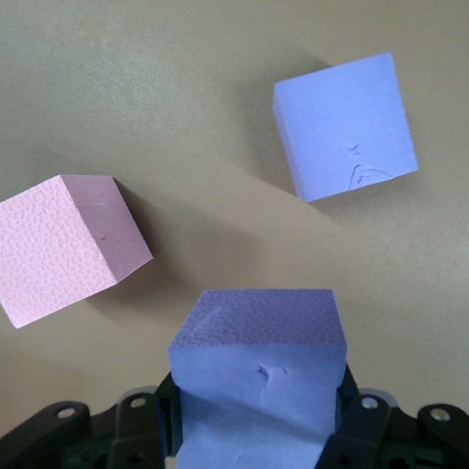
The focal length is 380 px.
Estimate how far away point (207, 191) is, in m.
0.249
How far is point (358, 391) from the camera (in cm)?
12.6
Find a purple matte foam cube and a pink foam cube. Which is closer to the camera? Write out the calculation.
Purple matte foam cube: at (257, 375), depth ≈ 12.3 cm
Pink foam cube: at (58, 245), depth ≈ 18.9 cm
Depths: 12.3 < 18.9
Closer: purple matte foam cube
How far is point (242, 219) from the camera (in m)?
0.253
